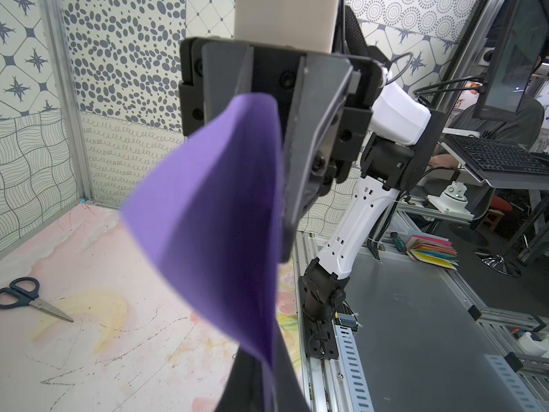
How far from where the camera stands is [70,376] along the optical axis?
371 mm

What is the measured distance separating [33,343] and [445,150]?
1007mm

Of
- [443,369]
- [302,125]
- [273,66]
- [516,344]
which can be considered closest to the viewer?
[302,125]

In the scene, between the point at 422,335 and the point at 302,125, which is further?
the point at 422,335

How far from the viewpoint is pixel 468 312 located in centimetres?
69.8

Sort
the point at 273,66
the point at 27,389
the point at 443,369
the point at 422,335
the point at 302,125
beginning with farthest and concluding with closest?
1. the point at 422,335
2. the point at 443,369
3. the point at 27,389
4. the point at 273,66
5. the point at 302,125

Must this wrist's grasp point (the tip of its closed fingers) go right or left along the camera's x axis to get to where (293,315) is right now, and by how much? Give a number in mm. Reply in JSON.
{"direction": "right", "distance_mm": 49}

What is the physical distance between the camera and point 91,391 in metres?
0.363

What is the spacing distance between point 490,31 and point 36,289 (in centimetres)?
114.7

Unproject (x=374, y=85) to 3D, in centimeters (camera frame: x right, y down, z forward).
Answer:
(5.0, -5.7, 11.8)

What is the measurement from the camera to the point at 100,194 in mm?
797

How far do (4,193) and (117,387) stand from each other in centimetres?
52.5

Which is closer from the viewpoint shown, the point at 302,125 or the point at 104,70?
the point at 302,125

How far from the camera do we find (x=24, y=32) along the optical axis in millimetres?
503

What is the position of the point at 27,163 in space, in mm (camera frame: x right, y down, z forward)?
(-651, -104, 563)

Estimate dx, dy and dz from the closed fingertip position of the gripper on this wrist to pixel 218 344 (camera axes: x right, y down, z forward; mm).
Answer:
(-111, 217, 377)

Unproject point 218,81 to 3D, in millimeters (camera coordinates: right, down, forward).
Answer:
(-22, -45, 86)

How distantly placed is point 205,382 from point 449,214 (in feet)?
4.279

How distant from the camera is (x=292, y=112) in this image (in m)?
0.082

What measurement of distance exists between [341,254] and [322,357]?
0.684 ft

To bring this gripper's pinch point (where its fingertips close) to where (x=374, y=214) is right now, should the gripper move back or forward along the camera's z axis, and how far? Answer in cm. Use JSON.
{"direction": "forward", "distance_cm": 34.4}

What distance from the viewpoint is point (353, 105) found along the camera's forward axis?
0.407 feet

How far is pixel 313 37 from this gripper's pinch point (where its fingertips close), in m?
0.131

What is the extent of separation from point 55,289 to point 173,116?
0.495m

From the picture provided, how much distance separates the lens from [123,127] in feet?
2.246

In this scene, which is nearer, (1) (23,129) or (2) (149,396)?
(2) (149,396)

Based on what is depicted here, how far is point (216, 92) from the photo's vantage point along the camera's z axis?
0.083 metres
